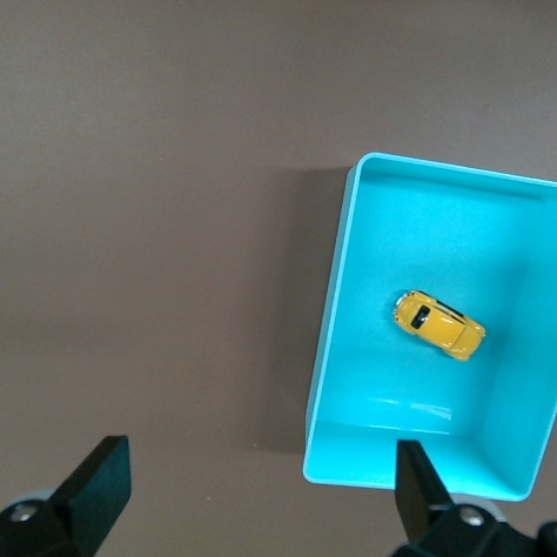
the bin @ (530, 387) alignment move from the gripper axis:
Right 256 mm, down 82 mm
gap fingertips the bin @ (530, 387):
400 mm
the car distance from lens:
484 mm
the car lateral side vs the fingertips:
Right
